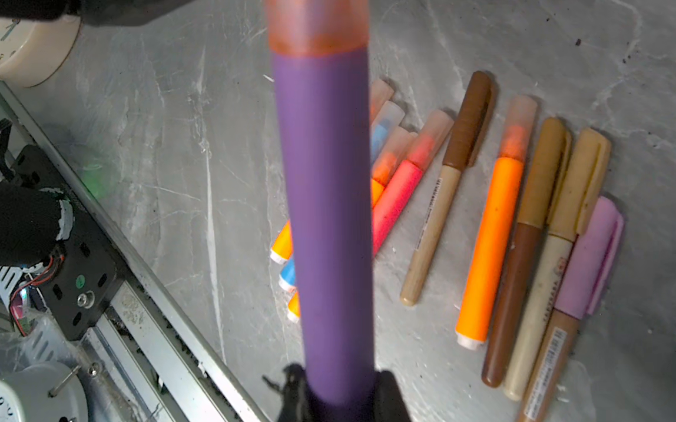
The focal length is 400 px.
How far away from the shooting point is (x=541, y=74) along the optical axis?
0.232m

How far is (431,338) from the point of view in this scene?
233 mm

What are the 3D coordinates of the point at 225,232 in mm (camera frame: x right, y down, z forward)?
(-83, 14, 297)

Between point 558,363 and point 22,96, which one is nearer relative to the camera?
point 558,363

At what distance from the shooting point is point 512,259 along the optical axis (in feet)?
0.711

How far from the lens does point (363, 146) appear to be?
6.0cm

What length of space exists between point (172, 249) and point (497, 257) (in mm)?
235

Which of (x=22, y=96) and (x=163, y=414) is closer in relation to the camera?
(x=163, y=414)

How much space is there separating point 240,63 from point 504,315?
0.256 meters

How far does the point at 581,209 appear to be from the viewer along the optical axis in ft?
0.672

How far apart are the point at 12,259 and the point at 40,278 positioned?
0.029m

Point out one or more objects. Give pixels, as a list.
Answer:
- purple pen (328,218)

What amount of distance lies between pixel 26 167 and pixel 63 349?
176 millimetres

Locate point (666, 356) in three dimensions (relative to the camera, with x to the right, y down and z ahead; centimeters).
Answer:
(15.3, 6.2, 19.5)

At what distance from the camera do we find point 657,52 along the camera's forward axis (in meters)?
0.211

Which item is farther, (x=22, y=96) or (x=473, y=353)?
(x=22, y=96)

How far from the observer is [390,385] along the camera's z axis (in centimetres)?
7.9

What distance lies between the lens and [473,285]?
0.219 metres
